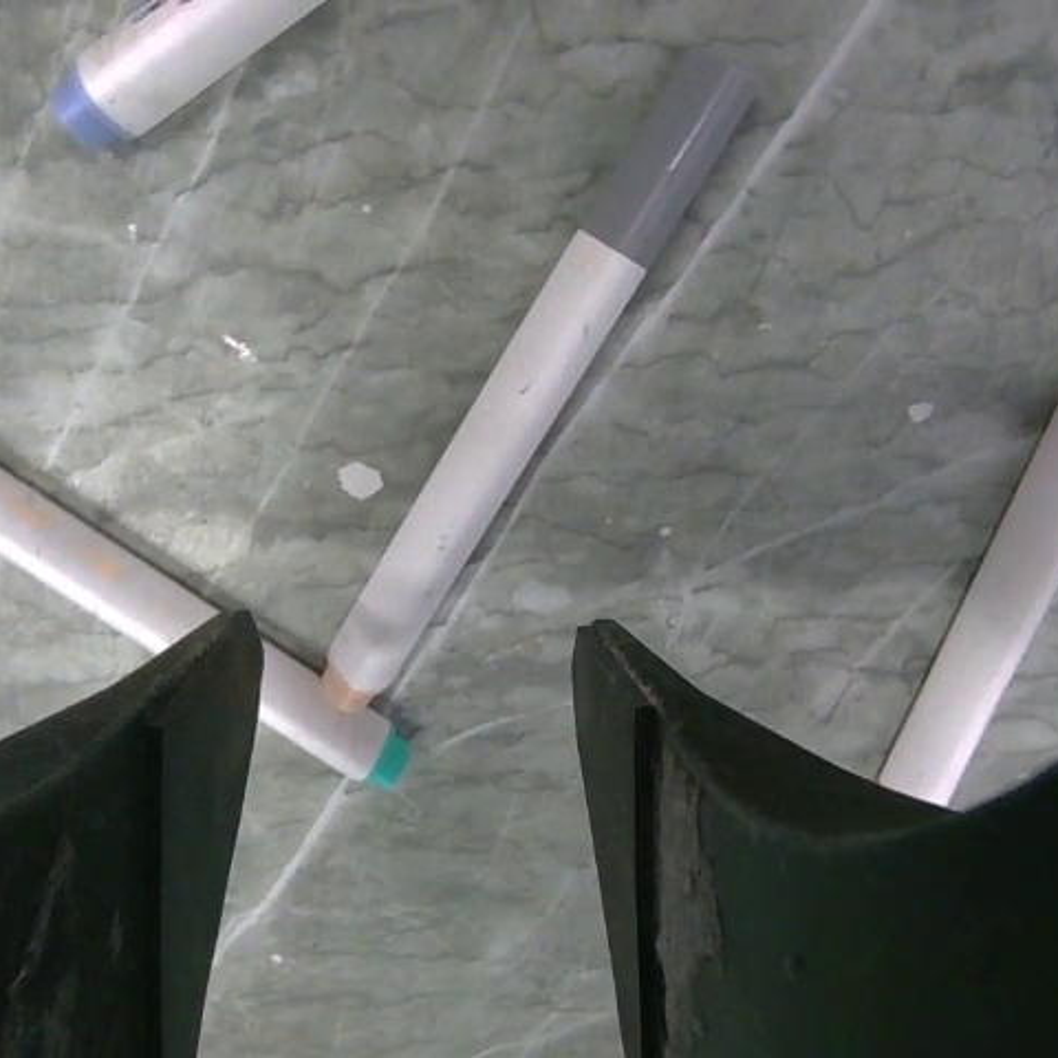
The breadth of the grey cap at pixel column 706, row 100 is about 1.2 centimeters.
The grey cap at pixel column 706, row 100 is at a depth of 13.9 centimeters.
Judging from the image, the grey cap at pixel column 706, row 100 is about 3.1 centimeters long.
